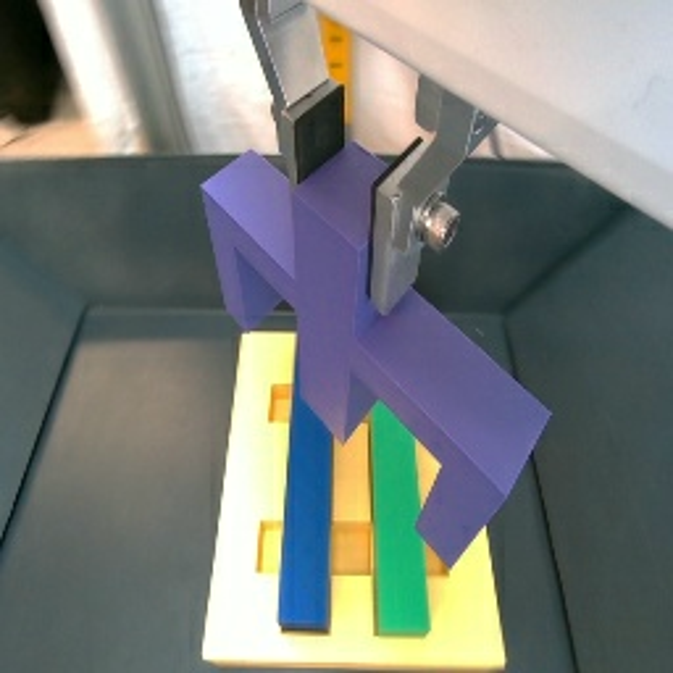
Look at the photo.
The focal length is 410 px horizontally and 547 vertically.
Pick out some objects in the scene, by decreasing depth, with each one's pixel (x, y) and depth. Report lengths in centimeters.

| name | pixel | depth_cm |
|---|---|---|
| blue block | [308, 508] | 33.1 |
| yellow board | [240, 629] | 31.7 |
| green block | [398, 548] | 31.6 |

